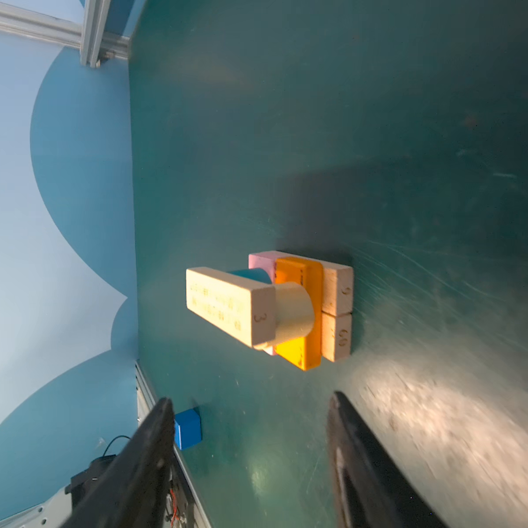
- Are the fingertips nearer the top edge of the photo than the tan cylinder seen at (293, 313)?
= no
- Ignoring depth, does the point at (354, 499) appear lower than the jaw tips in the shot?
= yes
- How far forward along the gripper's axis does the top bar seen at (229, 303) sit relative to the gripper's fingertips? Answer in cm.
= 5.6
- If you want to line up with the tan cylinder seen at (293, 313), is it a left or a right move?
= right
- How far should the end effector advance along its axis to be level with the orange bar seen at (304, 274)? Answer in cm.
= 7.7
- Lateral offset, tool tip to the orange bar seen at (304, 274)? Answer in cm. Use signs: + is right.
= +3.6
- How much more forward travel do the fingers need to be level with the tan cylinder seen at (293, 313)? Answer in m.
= 0.060
